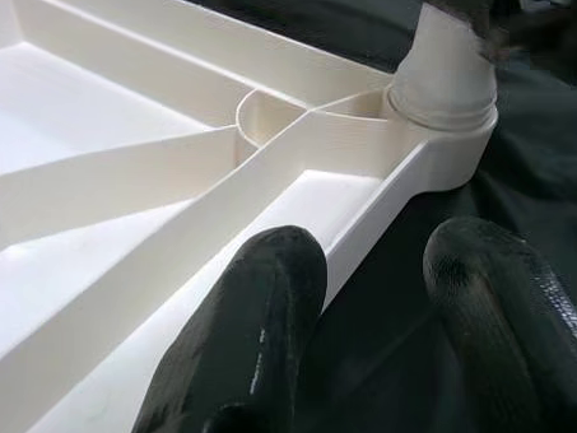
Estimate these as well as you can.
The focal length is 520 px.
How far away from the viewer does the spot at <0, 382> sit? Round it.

The camera is 14 centimeters from the spot at <0, 382>.

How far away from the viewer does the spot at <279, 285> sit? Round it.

The camera is 7 centimeters from the spot at <279, 285>.

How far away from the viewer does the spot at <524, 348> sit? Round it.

The camera is 6 centimeters from the spot at <524, 348>.

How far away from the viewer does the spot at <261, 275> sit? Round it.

The camera is 8 centimeters from the spot at <261, 275>.

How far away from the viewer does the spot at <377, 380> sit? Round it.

The camera is 19 centimeters from the spot at <377, 380>.

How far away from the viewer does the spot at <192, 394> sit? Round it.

The camera is 6 centimeters from the spot at <192, 394>.

